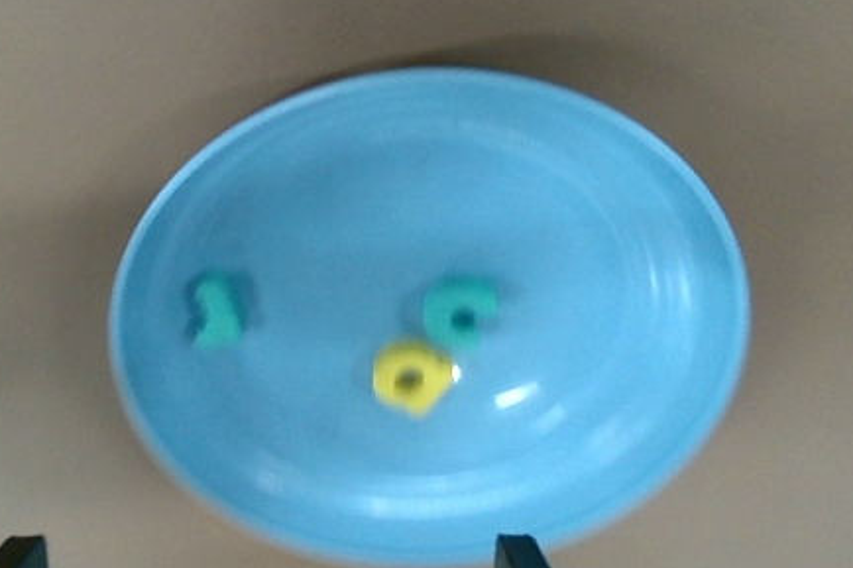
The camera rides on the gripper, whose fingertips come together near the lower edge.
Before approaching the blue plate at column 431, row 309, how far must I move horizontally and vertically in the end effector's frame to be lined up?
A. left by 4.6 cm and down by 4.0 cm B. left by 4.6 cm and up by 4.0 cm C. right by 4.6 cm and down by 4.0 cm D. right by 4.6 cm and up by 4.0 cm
D

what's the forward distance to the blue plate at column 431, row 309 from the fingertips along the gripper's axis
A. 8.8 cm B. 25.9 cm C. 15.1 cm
A

